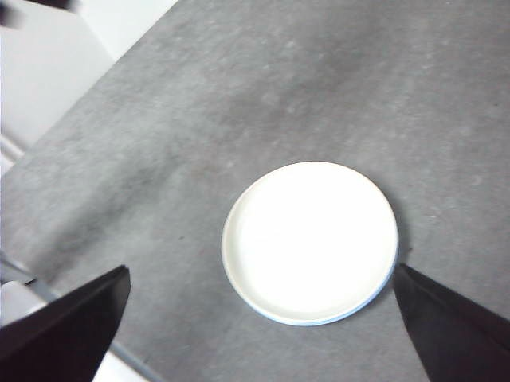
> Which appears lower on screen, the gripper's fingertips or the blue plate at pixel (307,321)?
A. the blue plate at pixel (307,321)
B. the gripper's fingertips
A. the blue plate at pixel (307,321)
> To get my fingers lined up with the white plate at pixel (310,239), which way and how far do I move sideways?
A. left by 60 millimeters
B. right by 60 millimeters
B. right by 60 millimeters
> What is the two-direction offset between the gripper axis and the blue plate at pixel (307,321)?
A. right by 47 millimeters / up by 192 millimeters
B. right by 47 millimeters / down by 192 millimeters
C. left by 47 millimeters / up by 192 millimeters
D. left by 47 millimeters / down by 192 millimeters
B. right by 47 millimeters / down by 192 millimeters
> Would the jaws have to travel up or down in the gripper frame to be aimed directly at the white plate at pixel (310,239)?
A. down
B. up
A. down
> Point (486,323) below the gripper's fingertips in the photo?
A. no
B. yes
B. yes
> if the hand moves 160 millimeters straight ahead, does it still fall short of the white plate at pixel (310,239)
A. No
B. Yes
B. Yes
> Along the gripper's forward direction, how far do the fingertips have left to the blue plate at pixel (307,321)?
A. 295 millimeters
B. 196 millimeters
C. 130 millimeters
B. 196 millimeters
